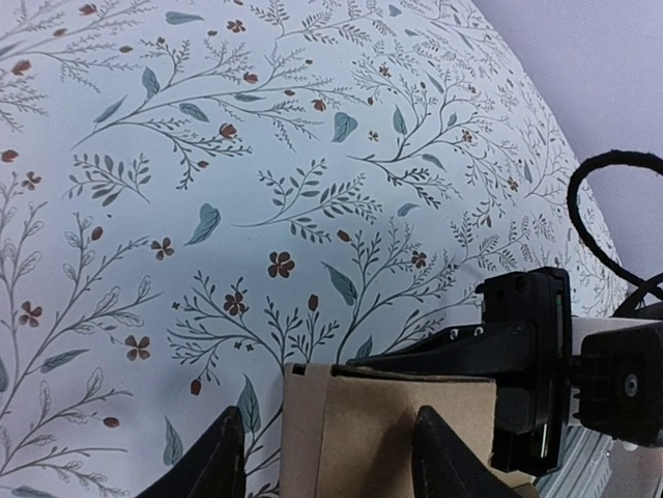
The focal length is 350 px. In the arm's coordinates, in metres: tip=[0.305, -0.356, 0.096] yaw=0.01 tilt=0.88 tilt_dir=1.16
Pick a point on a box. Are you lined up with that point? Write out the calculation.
Box: pixel (348, 417)
Where the gripper would land, going straight down: (329, 426)
Gap right in the picture ≈ 0.005 m
Gap up in the picture ≈ 0.003 m
Picture right, in the arm's axes = (cos(yaw), sin(yaw)) = (cos(0.01), sin(0.01)) = (1.000, 0.010)
Picture up, in the arm's axes = (-sin(yaw), cos(yaw)) = (-0.010, 1.000)
Move = gap right × picture right + gap up × picture up = 0.005 × (1.000, 0.010) + 0.003 × (-0.010, 1.000) = (0.005, 0.003) m
Target = tip + move = (0.305, -0.356) + (0.005, 0.003) = (0.310, -0.353) m
Distance to move = √(0.005² + 0.003²) = 0.006 m
Lined up (within 0.02 m)? 0.006 < 0.02, so yes
